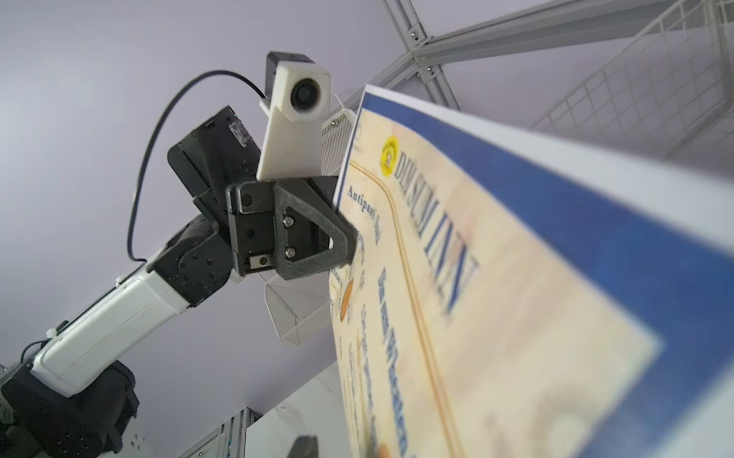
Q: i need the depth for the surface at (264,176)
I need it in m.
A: 0.268 m
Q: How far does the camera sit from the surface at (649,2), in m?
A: 0.270 m
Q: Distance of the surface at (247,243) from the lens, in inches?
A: 10.0 in
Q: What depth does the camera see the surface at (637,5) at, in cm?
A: 28.0 cm
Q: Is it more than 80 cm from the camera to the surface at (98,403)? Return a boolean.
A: False
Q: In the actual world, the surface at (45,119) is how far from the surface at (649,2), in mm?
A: 782 mm
